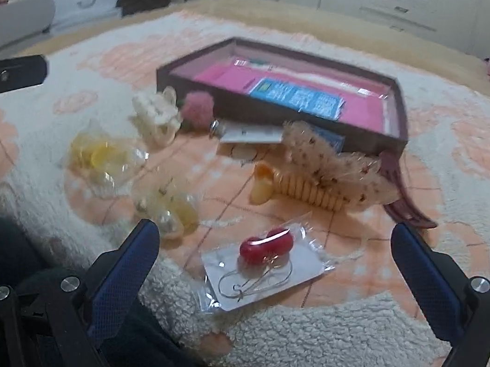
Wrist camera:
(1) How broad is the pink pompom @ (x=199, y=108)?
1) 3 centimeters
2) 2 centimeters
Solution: 1
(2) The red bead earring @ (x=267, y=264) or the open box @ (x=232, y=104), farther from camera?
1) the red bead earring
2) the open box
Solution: 2
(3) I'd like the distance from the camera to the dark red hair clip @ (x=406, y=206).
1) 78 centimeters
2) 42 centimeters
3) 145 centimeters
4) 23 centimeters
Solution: 4
